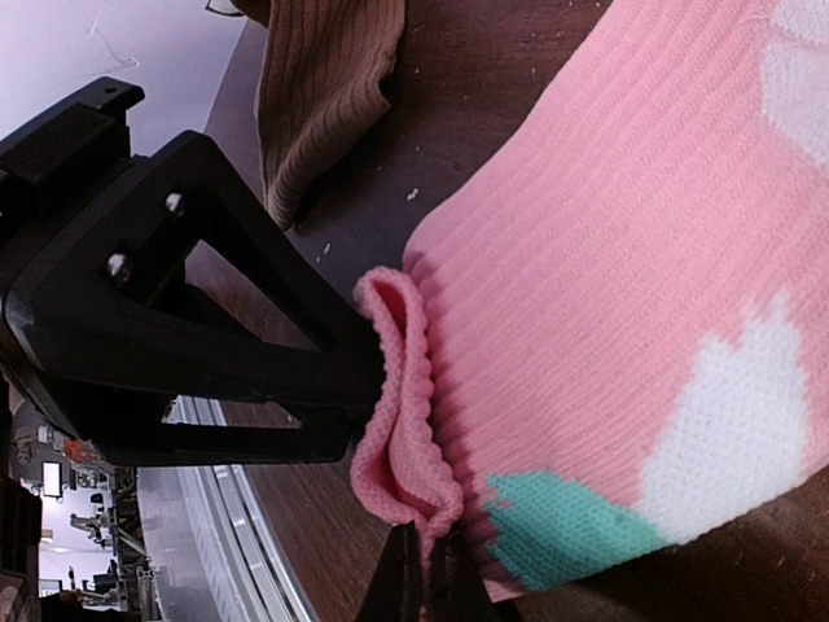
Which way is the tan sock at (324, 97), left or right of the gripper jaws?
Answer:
Left.
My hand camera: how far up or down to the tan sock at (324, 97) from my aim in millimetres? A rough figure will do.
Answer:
100 mm up.
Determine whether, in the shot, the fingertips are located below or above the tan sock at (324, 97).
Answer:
Below.
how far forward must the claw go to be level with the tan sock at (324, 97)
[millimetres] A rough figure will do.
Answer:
111 mm.
